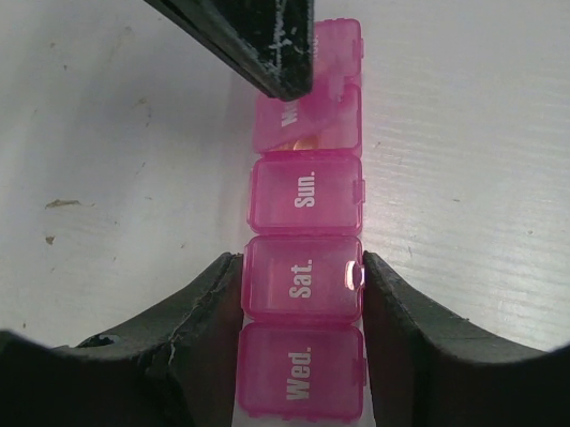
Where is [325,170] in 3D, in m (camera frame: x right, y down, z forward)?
(0.014, -0.015, 0.143)

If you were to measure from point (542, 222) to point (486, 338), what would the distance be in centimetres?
9.6

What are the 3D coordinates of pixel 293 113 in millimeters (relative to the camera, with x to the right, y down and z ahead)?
(3, -36, 153)

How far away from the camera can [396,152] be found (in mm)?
165

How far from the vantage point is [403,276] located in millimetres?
152

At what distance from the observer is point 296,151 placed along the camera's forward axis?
5.86 inches

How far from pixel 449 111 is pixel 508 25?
49 mm

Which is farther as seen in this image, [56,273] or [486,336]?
[56,273]

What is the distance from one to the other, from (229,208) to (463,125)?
0.325ft

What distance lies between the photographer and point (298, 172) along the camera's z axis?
0.145 meters

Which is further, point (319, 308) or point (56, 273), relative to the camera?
point (56, 273)

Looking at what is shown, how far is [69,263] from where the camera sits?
0.177 meters

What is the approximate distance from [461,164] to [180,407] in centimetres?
13.3

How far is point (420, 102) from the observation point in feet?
0.556

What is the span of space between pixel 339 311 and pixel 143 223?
0.093 meters

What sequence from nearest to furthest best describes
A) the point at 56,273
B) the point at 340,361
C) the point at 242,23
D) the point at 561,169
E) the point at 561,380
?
the point at 561,380
the point at 242,23
the point at 340,361
the point at 561,169
the point at 56,273

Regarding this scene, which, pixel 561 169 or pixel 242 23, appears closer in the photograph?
pixel 242 23

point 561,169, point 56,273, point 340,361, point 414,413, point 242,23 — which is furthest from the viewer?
point 56,273

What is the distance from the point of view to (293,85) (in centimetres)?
12.3

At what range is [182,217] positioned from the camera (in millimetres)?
173

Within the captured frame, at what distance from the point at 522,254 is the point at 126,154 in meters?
0.165

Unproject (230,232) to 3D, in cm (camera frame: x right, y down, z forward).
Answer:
(-2.1, 0.8, 16.8)

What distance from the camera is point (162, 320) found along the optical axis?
0.285 feet
